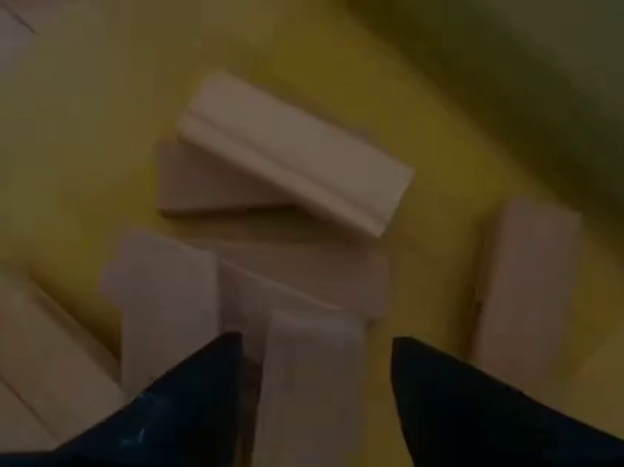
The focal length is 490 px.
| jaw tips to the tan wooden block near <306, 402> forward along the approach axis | 0.021 m. |
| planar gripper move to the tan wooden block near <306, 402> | Left by 0.002 m, down by 0.029 m. |
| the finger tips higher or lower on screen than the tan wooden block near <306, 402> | Higher. |
